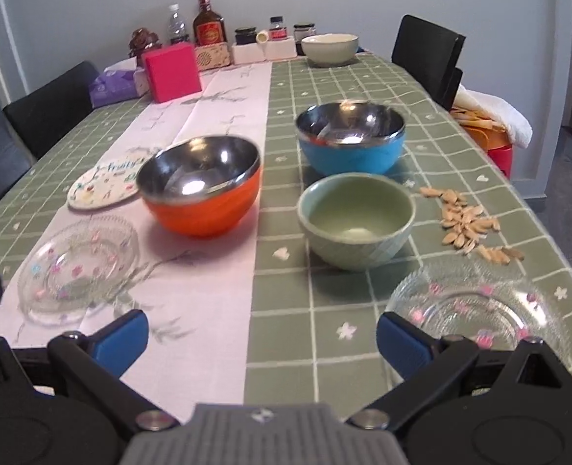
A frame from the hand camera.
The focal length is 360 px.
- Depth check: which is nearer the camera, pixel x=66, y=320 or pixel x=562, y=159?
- Pixel x=66, y=320.
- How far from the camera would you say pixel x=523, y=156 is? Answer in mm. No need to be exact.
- Roughly 1307 mm.
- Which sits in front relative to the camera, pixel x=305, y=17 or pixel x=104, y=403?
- Pixel x=104, y=403.
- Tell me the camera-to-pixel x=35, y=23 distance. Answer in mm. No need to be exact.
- Roughly 922 mm.
